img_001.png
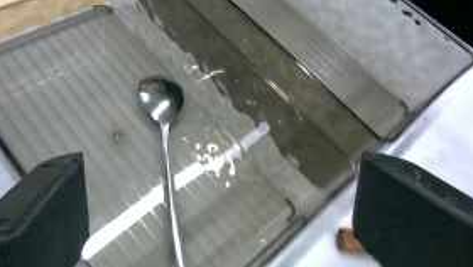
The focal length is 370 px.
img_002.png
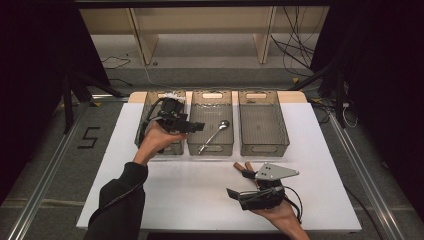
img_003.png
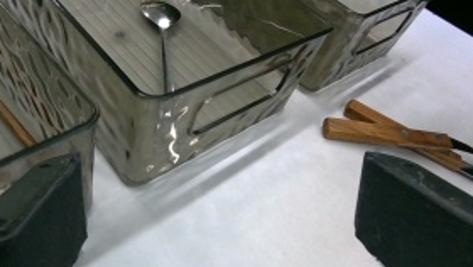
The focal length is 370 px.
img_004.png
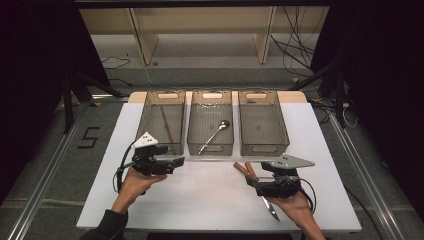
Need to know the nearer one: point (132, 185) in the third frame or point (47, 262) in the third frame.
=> Point (47, 262) in the third frame
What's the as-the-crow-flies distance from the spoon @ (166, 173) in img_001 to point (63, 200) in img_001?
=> Approximately 18.8 centimeters
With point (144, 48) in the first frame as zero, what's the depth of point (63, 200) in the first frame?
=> Approximately -24.7 centimeters
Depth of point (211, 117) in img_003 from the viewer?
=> Approximately 26.9 centimeters
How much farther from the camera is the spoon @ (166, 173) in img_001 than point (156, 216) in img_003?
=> 5.9 centimeters
